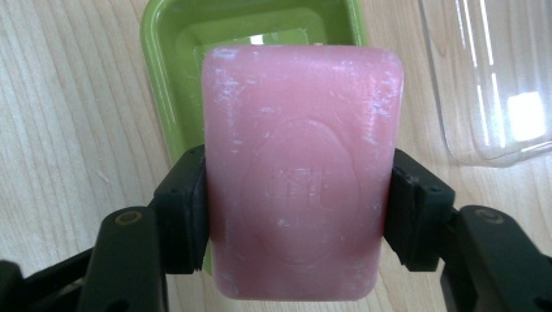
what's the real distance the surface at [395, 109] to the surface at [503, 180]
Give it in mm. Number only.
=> 170
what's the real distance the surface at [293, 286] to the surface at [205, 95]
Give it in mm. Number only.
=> 55
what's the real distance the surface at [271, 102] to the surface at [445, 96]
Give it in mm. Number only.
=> 156
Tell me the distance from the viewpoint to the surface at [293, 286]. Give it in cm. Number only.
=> 7.7
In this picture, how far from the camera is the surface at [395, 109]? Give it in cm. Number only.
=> 6.4
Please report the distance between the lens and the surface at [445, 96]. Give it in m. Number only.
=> 0.175
